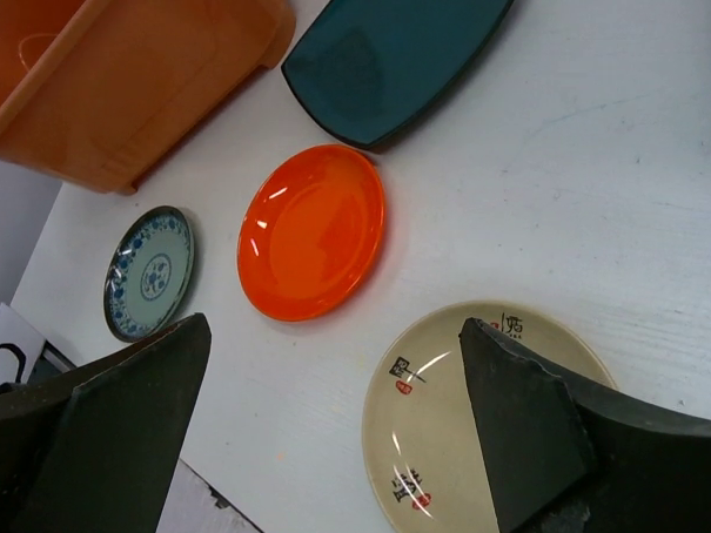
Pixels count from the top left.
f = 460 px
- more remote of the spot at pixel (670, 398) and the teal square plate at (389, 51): the teal square plate at (389, 51)
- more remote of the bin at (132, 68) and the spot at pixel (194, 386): the bin at (132, 68)
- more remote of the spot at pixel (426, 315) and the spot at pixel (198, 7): the spot at pixel (198, 7)
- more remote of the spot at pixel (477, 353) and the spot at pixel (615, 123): the spot at pixel (615, 123)
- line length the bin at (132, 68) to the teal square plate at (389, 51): 9.6 inches
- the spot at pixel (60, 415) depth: 2.9 inches
